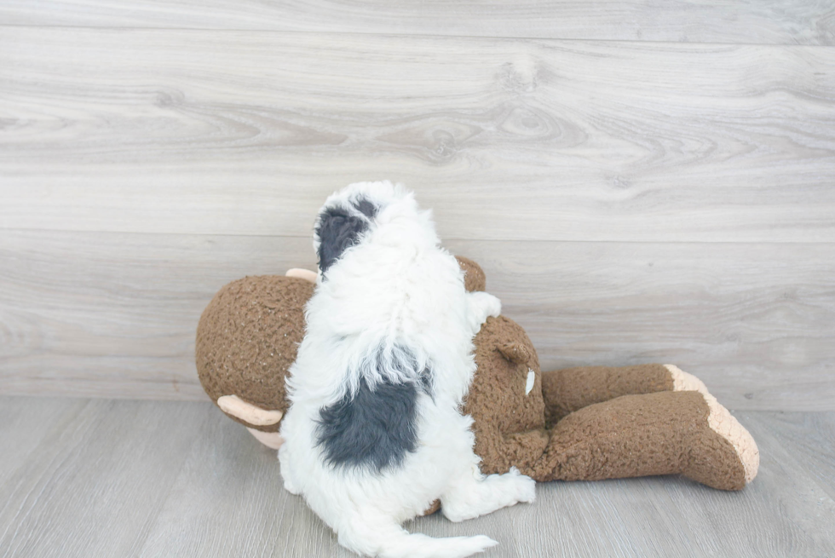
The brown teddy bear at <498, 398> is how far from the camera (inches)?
~26.4 in
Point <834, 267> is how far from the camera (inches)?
~31.6 in
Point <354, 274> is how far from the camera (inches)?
~24.1 in
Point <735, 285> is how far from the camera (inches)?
~31.7 in
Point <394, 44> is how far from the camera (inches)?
~29.4 in
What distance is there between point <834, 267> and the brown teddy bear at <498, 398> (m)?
~0.409 m
